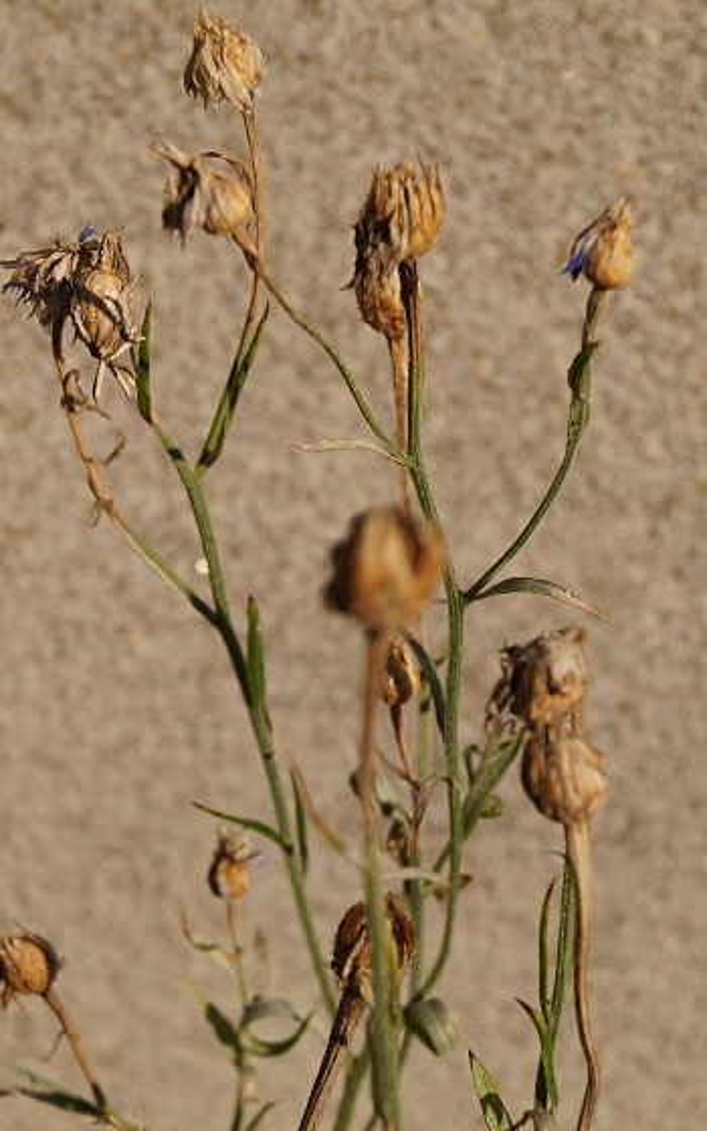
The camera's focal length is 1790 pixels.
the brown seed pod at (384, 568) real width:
1.1 centimeters
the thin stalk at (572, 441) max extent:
4.4 centimeters
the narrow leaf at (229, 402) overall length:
2.4 centimeters
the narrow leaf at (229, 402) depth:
24.3 centimeters
